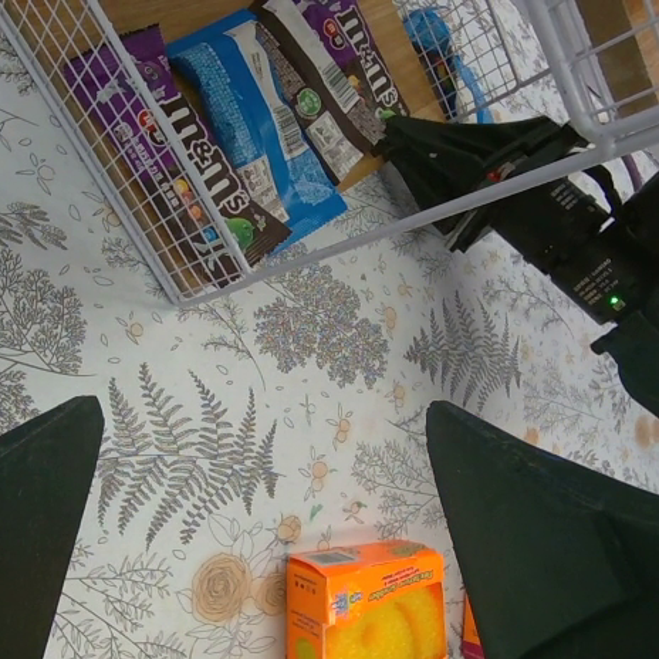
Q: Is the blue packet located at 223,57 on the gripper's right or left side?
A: Looks like left.
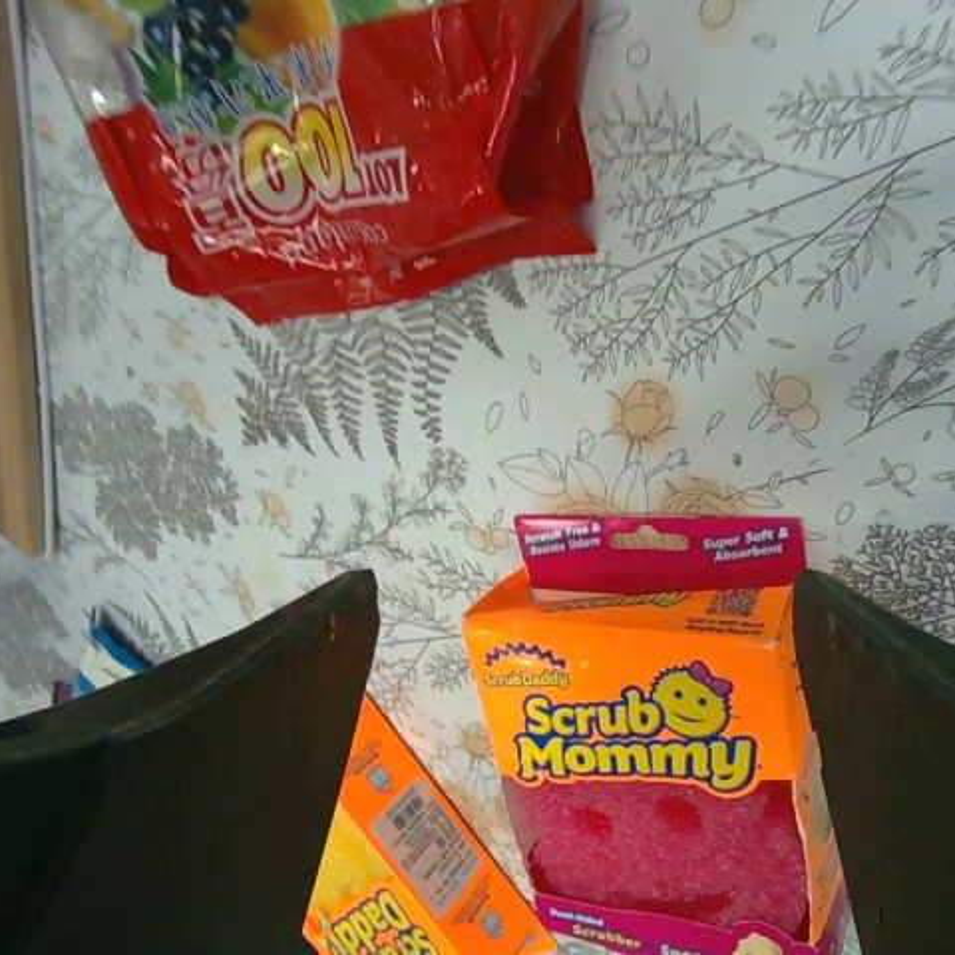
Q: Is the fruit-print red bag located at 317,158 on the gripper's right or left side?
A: Looks like left.
